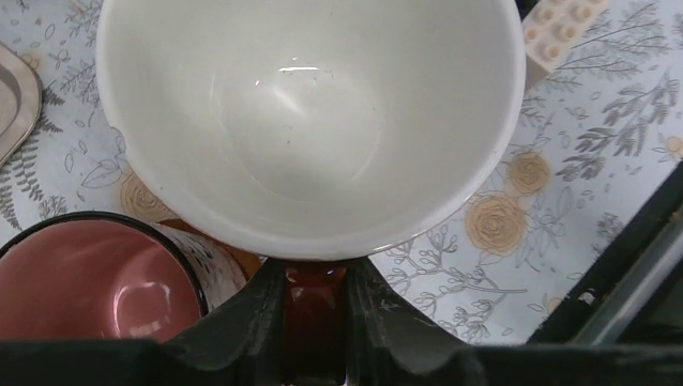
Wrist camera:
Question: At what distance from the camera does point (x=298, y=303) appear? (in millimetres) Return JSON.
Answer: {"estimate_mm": 112}

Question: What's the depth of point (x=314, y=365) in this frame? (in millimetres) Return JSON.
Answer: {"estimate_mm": 114}

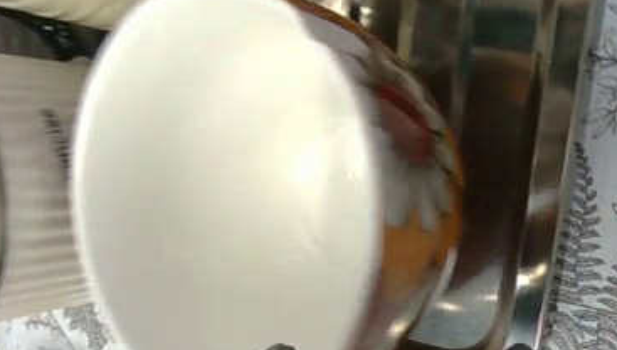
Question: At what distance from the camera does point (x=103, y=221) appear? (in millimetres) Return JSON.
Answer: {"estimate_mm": 222}

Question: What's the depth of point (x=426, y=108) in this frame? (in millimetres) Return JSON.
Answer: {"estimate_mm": 183}

